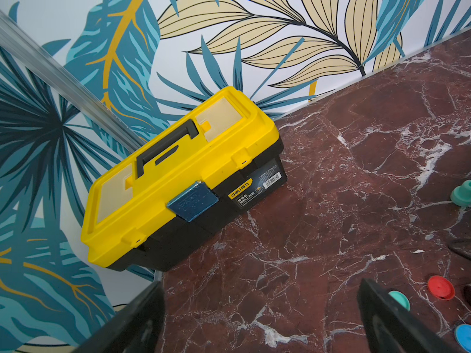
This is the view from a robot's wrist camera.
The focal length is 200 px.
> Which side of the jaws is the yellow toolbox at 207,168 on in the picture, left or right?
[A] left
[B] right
[A]
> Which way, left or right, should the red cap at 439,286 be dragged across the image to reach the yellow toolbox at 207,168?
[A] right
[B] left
[B]
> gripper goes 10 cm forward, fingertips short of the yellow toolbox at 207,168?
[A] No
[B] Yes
[B]
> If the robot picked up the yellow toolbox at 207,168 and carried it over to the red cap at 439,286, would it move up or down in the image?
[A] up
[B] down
[B]
